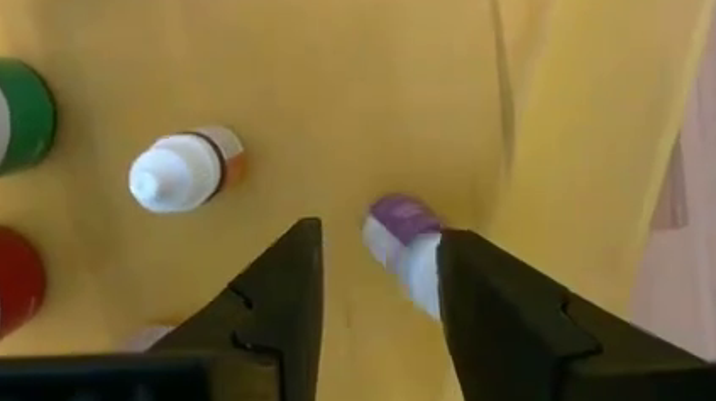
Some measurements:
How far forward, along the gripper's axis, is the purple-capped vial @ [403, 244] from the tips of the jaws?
3.0 centimeters forward.

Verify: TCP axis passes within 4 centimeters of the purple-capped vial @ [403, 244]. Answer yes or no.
yes

